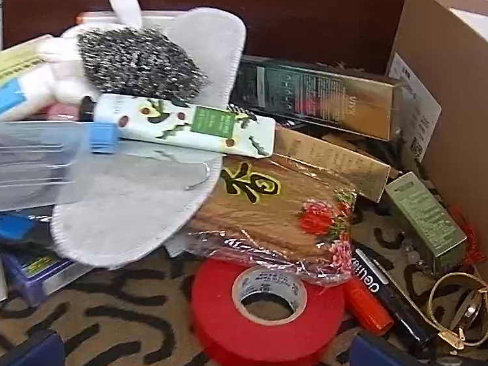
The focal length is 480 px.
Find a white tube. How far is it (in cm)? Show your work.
Location: (188, 122)
Endpoints: (95, 112), (273, 138)
Span in the image = √((273 − 95)² + (138 − 112)²) = 180 px
Physical span ≈ 10.0 cm
Depth = focal length × physical span / span in the image = 480 × 10.0 / 180 = 26.7 cm
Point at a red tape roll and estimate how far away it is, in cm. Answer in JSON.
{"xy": [266, 311], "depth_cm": 23.1}
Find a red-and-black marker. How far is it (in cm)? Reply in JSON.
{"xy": [382, 292], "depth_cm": 23.1}
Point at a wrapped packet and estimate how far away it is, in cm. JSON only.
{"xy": [279, 200], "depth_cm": 24.1}
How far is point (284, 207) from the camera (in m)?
0.238
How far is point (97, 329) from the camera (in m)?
0.222
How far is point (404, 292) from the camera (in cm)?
24.5
